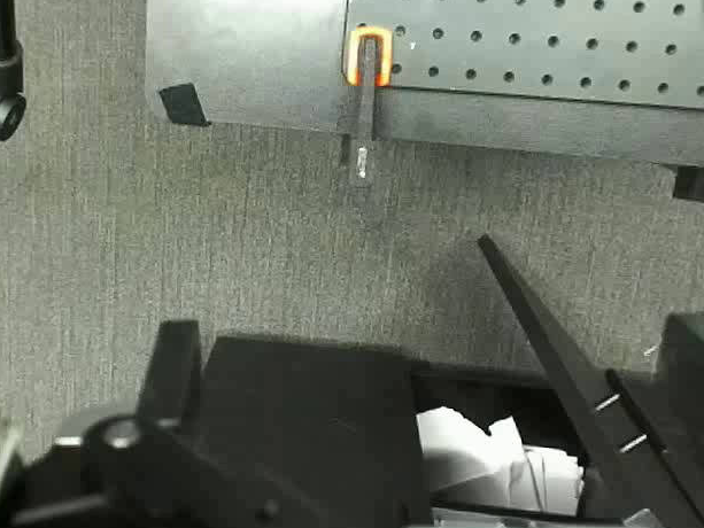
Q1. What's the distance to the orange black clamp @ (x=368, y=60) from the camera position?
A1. 593 mm

